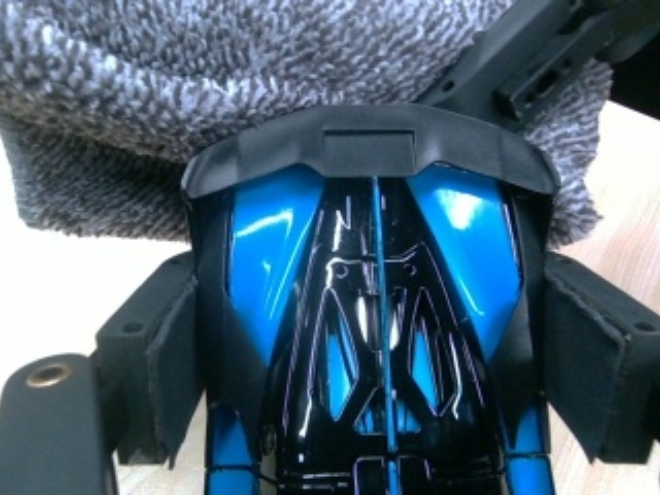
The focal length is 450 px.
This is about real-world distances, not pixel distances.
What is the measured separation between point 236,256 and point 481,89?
62 mm

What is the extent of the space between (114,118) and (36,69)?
0.049 ft

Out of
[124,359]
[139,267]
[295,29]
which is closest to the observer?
[124,359]

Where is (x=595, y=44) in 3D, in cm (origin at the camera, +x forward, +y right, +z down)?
(9.4, 5.6, -4.3)

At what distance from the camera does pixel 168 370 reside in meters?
0.069

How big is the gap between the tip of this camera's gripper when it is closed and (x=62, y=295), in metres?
0.158

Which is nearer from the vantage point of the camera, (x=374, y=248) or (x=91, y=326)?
(x=374, y=248)

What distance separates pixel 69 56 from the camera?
8.1 cm

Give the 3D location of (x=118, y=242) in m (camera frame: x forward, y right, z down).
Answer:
(0.227, -0.108, -0.003)

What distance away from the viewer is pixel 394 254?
81mm

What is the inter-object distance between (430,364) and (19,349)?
0.181 m

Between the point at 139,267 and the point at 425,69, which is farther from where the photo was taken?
the point at 139,267

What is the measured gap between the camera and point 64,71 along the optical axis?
8.1 cm

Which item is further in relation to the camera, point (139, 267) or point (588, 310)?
point (139, 267)

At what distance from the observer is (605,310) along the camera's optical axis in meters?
0.066

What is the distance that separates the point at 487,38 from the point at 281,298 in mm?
70

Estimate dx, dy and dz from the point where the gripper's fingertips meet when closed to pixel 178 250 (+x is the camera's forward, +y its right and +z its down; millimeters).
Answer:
(116, -86, -6)

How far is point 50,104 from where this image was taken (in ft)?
0.272

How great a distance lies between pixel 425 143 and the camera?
3.23 inches

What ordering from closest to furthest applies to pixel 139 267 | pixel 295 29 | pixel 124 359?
pixel 124 359 → pixel 295 29 → pixel 139 267

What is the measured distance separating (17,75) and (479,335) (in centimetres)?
9.5

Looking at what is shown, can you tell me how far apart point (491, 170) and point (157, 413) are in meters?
0.069

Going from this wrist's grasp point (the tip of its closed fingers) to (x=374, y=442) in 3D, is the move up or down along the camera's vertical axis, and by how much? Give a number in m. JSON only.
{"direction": "down", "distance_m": 0.026}

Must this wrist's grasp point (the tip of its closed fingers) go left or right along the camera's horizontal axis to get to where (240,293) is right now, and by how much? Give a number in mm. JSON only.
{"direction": "left", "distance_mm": 24}

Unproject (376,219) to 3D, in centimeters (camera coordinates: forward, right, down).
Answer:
(8.2, 0.8, -0.5)

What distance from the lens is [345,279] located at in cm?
8.0

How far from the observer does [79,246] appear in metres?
0.222
